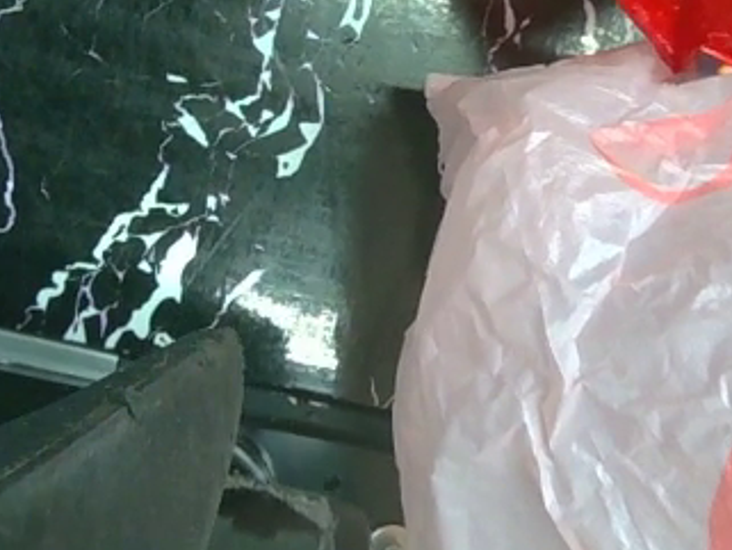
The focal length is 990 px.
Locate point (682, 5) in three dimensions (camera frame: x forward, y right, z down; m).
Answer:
(0.274, 0.092, -0.078)

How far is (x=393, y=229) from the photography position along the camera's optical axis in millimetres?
355

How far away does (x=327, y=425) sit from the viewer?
0.363 meters

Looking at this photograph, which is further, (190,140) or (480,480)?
(190,140)

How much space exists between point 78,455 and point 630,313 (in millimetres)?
164

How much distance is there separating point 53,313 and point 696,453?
213 millimetres

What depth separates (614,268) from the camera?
245 millimetres

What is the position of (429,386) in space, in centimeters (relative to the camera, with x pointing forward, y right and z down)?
(26.9, 1.8, 3.0)

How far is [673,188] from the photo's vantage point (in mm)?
254

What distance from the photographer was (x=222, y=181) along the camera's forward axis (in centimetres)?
34.3

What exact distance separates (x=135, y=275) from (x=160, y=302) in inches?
0.48

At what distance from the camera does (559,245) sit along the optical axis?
0.806 feet

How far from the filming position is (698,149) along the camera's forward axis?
261mm

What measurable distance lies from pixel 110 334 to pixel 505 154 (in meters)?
0.160

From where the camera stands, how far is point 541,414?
24.8cm

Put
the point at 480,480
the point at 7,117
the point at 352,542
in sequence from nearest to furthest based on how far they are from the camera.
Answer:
the point at 352,542 → the point at 480,480 → the point at 7,117

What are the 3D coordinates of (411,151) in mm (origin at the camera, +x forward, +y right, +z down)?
(351, 17, -44)

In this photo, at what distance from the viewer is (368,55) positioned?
343 mm

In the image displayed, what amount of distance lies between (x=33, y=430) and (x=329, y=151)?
0.805ft

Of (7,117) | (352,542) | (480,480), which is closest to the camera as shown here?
(352,542)

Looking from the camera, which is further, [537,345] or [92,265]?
[92,265]

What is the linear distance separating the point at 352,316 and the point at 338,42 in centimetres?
9.5

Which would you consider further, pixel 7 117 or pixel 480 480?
pixel 7 117
